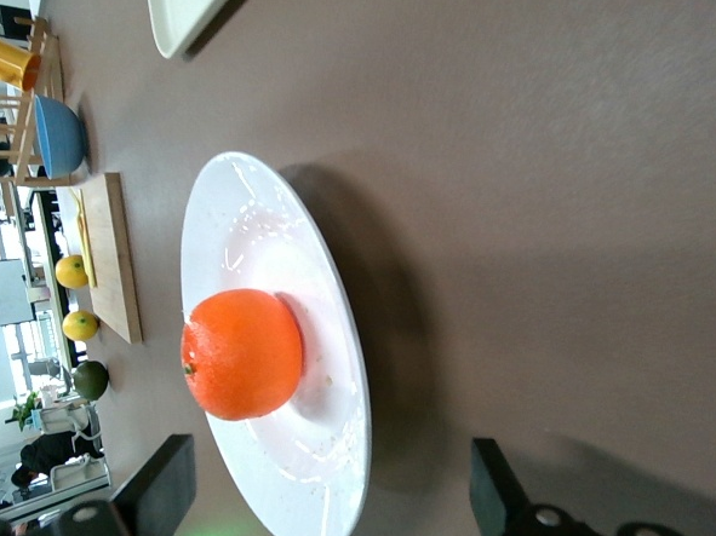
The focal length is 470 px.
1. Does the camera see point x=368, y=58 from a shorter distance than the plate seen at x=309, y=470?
Yes.
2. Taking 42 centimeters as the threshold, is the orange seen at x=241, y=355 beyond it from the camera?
No.
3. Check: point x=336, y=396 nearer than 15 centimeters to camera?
No.
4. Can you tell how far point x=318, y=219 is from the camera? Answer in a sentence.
The picture puts point x=318, y=219 at a depth of 24.7 centimeters.
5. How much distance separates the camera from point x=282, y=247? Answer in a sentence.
The distance between the camera and point x=282, y=247 comes out to 25.6 centimeters.
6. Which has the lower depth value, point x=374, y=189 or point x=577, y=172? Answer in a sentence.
In this photo, of point x=374, y=189 and point x=577, y=172, the one closer to the camera is point x=577, y=172.
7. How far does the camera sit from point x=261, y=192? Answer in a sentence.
Point x=261, y=192 is at a depth of 24.3 centimeters.
